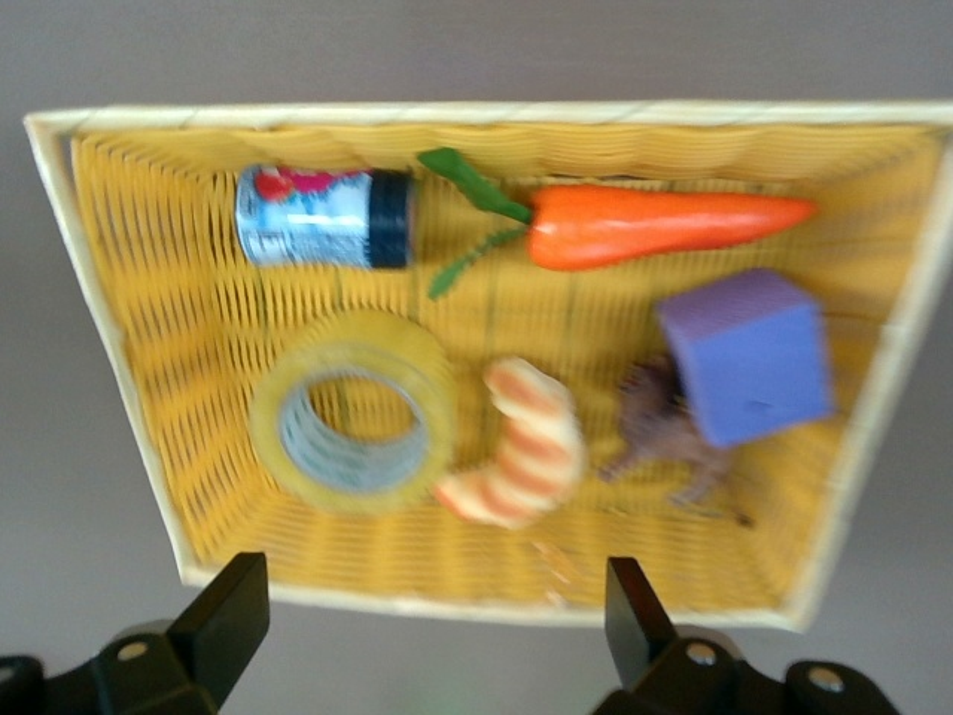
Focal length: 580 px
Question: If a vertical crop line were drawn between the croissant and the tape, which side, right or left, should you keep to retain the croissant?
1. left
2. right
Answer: 2

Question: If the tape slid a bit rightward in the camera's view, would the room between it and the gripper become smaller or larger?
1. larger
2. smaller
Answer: 2

